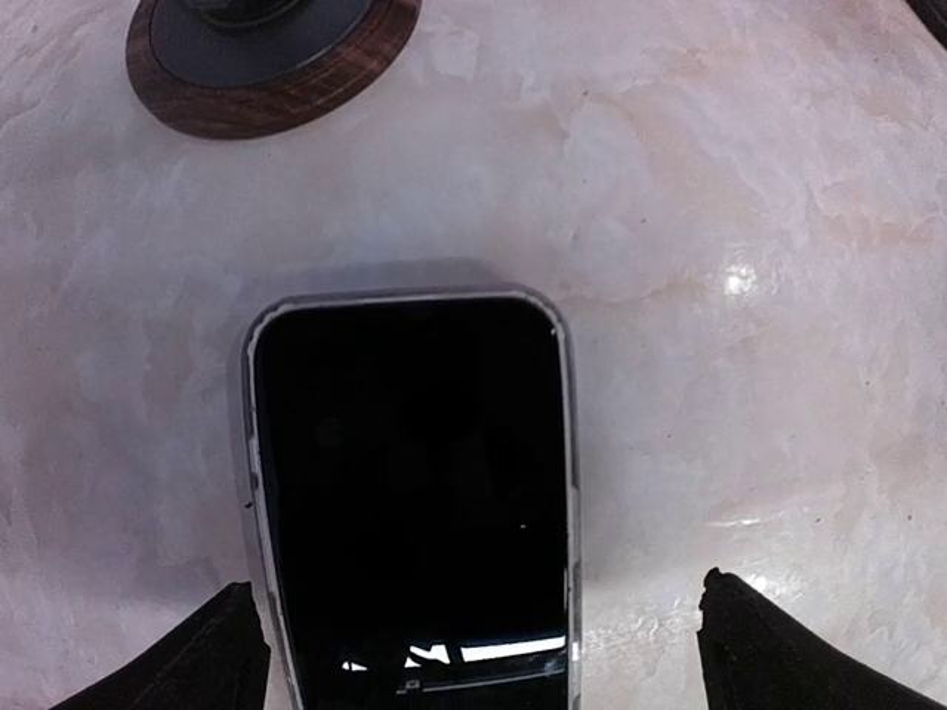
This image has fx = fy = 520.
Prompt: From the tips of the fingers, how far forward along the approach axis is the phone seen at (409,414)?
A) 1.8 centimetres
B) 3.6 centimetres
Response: B)

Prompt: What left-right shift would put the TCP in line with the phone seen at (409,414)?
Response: Left by 1.6 centimetres.

